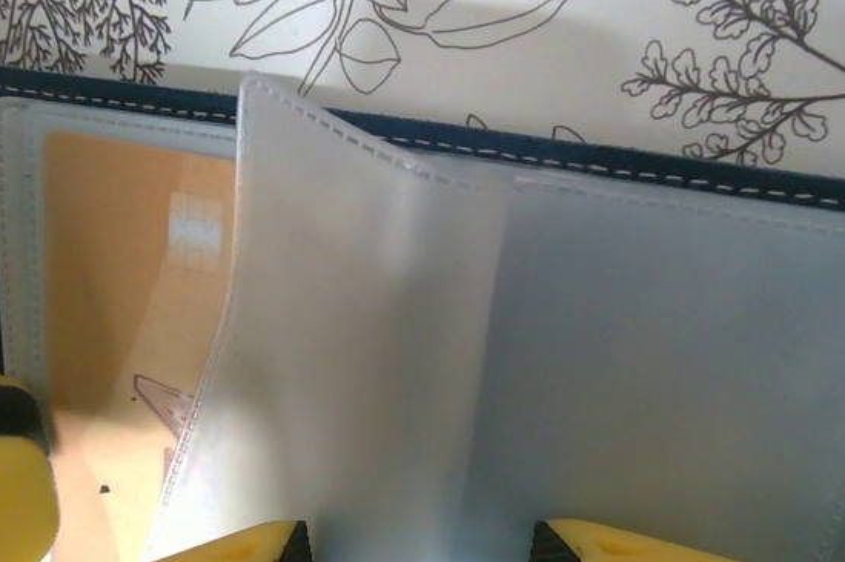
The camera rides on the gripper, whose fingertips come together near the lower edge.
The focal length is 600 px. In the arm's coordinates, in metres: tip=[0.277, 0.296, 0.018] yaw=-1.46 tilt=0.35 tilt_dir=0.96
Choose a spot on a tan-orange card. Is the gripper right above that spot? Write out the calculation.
Tan-orange card: at (140, 217)
Where the gripper would land: (426, 545)
Offset right in the image ≈ -0.042 m
Offset up in the image ≈ 0.050 m
Image right, in the arm's axes = (cos(yaw), sin(yaw)) = (cos(-1.46), sin(-1.46)) = (0.111, -0.994)
Image up, in the arm's axes = (-sin(yaw), cos(yaw)) = (0.994, 0.111)
Move = offset right · image right + offset up · image up = -0.042 · (0.111, -0.994) + 0.050 · (0.994, 0.111) = (0.045, 0.047) m
Target = tip + move = (0.277, 0.296) + (0.045, 0.047) = (0.322, 0.343) m
Length of the move = √(0.045² + 0.047²) = 0.065 m
Lined up (within 0.02 m)? 0.065 ≥ 0.02, so no
